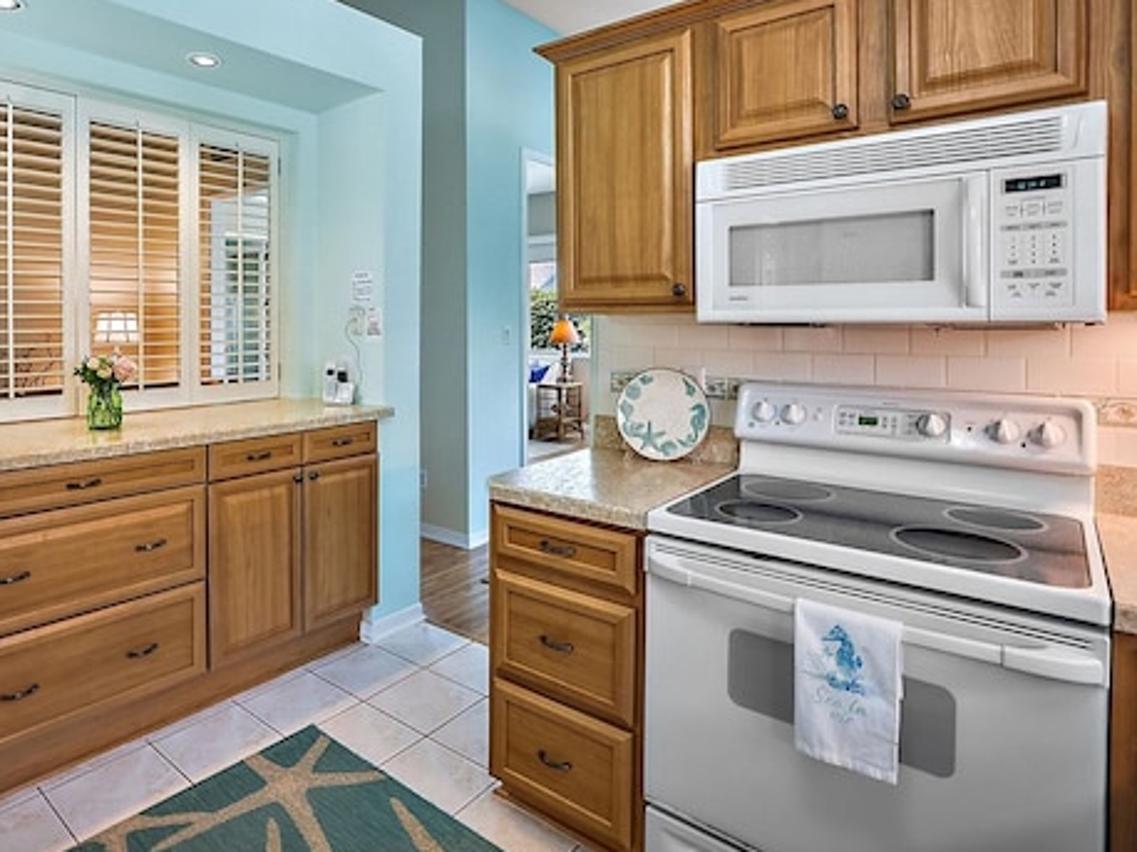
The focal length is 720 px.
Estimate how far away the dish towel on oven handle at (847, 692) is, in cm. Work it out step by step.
Opposite edges: (847, 608), (847, 770)
Real size ≈ 30.9 cm
Size in the image = 770 − 608 = 162 px
Distance from the camera = focal length × real size ÷ size in the image = 720 × 30.9 ÷ 162 = 137.3 cm
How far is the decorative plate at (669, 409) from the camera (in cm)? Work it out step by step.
Opposite edges: (615, 415), (711, 415)
Real size ≈ 29.8 cm
Size in the image = 711 − 615 = 96 px
Distance from the camera = focal length × real size ÷ size in the image = 720 × 29.8 ÷ 96 = 223.5 cm
